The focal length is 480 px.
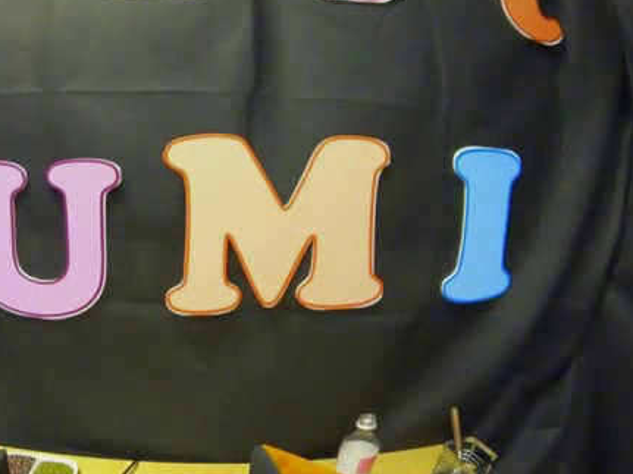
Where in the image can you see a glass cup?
[460, 470]

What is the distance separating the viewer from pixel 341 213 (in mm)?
727

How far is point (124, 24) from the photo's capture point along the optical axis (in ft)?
2.110

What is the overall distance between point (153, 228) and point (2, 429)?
0.527 meters

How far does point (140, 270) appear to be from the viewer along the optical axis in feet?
2.241

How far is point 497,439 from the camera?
0.890m

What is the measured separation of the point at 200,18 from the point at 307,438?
0.826 metres

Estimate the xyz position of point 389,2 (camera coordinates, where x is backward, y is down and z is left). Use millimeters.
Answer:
(-737, -455, -172)

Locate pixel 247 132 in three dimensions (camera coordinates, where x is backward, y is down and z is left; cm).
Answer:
(-68.6, -17.7, 9.7)

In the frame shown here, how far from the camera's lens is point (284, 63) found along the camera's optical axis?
692 mm

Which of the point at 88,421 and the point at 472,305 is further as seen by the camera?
the point at 472,305

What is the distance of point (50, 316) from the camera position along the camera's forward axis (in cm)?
65.9

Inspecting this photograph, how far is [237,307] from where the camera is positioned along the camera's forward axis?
0.719 metres

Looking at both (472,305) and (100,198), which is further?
(472,305)

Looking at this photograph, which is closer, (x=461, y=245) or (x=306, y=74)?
(x=306, y=74)

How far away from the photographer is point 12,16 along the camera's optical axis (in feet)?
1.984

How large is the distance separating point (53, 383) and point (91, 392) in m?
0.071

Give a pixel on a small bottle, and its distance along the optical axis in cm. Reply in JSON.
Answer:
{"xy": [357, 445], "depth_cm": 64.1}

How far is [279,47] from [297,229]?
324 millimetres
